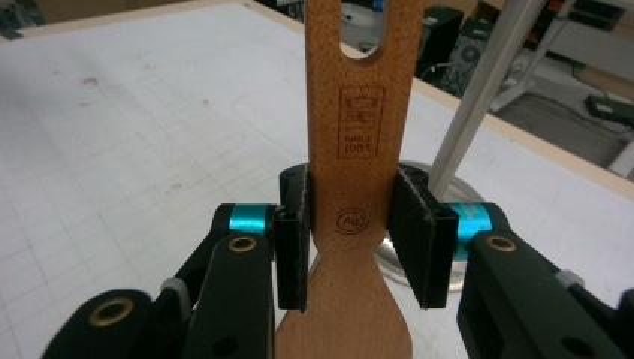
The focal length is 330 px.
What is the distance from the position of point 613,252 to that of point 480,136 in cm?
17.4

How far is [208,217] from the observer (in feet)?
0.915

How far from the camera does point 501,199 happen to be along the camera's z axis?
324 millimetres

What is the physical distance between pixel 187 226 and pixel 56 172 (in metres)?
0.147

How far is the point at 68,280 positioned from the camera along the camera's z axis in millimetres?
230

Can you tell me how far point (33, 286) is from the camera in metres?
0.225

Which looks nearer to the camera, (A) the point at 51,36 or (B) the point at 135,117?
(B) the point at 135,117

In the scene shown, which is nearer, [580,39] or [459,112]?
[459,112]

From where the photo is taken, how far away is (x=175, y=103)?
0.397 metres

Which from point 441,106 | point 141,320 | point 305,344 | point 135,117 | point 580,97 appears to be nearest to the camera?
point 141,320

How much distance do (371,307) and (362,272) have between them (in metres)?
0.016

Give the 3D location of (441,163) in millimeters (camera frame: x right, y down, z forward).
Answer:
(95, -12, 247)

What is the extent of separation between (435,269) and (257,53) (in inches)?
19.97

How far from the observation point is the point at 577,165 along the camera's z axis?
375 millimetres

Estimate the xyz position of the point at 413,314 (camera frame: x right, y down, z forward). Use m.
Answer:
(0.070, 0.098, 0.233)

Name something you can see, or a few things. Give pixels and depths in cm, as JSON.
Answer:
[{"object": "spatula", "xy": [352, 141], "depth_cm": 8.6}]

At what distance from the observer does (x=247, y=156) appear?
1.111ft

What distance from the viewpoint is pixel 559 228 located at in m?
0.304
